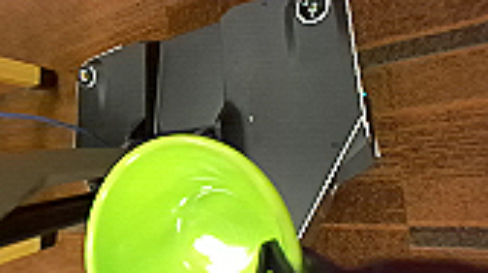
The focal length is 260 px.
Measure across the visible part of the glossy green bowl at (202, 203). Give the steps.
Actual size ≈ 10.0 cm
Opposite edges: (94, 203), (283, 203)
Apparent size = 283 - 94 = 189 px
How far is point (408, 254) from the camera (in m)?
0.630
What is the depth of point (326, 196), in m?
0.434
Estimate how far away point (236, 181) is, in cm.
15.0
